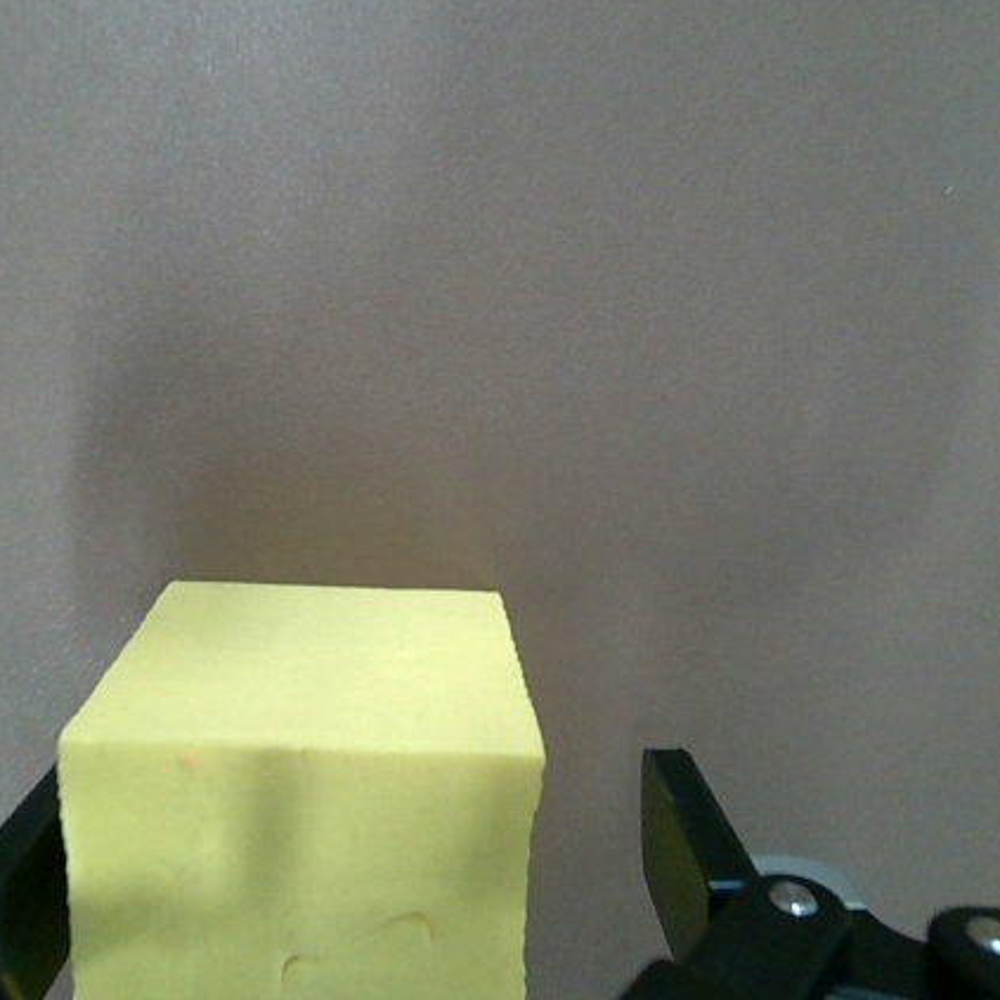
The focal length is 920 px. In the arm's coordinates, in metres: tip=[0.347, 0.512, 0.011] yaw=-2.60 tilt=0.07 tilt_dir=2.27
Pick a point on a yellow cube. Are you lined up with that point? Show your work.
Yellow cube: pixel (301, 812)
Spot straight below the gripper: (375, 769)
Gap right in the image ~ -0.007 m
Gap up in the image ~ 0.024 m (measured in the arm's xy plane; from this camera angle, the point appears below the landing spot)
Image right, in the arm's axes = (cos(yaw), sin(yaw)) = (cos(-2.60), sin(-2.60)) = (-0.857, -0.516)
Image up, in the arm's axes = (-sin(yaw), cos(yaw)) = (0.516, -0.857)
Move = gap right * image right + gap up * image up = -0.007 * (-0.857, -0.516) + 0.024 * (0.516, -0.857) = (0.018, -0.017) m
Goal = tip + move = (0.347, 0.512) + (0.018, -0.017) = (0.365, 0.495) m
Distance to move = sqrt(0.018**2 + (-0.017)**2) = 0.025 m
Lined up (within 0.02 m)? 0.025 >= 0.02, so no
